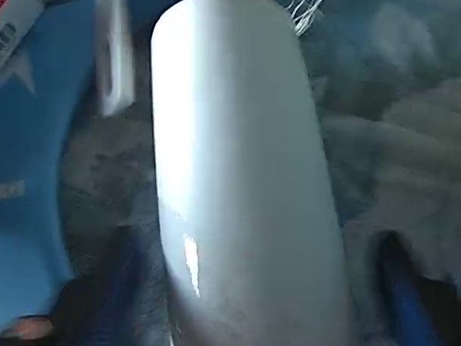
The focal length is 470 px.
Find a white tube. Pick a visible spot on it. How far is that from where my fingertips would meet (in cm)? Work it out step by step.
Where the fingertips would meet: at (257, 247), depth: about 12.9 cm
White tube: at (252, 243), depth: about 9.3 cm
Forward = object depth - fingertip depth = 9.3 - 12.9 = -3.6 cm
Right of the fingertips: about -0.1 cm
Down from the fingertips: about -1.1 cm
Total distance = sqrt(forward^2 + right^2 + down^2) = sqrt((-3.6)^2 + (-0.1)^2 + (-1.1)^2) = 3.8 cm
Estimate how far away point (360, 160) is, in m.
0.15
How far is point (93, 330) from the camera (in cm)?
7.5
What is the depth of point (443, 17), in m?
0.17
